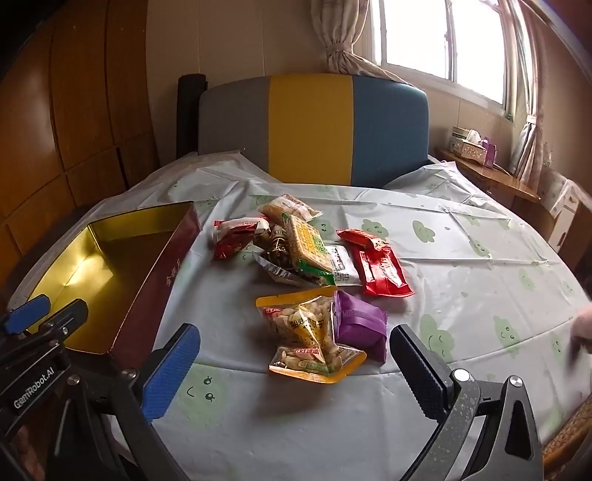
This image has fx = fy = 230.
What's the distance from my viewpoint to the spot at pixel (419, 421)? Reply in plain English.
=> Somewhere near 131 millimeters.
Compute the norm of the vector from the spot at pixel (142, 286) to the spot at pixel (419, 421). Reply in plain English.
=> It comes to 277 millimeters.
Straight-line distance, the spot at pixel (107, 294) to the spot at pixel (278, 393)? Reply in plain English.
=> Close to 275 millimeters.
Of the two, the spot at pixel (278, 393) and the spot at pixel (351, 221), which one is farther back? Reply in plain English.
=> I think the spot at pixel (351, 221).
please estimate depth for the spot at pixel (285, 220)
Reply in plain English.
=> 288 millimeters.
I want to know how far the spot at pixel (351, 221) is from the spot at pixel (285, 220). Reply in plain English.
=> roughly 140 millimeters
Work out how far the spot at pixel (107, 294) is from the camera's viewpoint. Reply in plain English.
=> 242 millimeters from the camera.
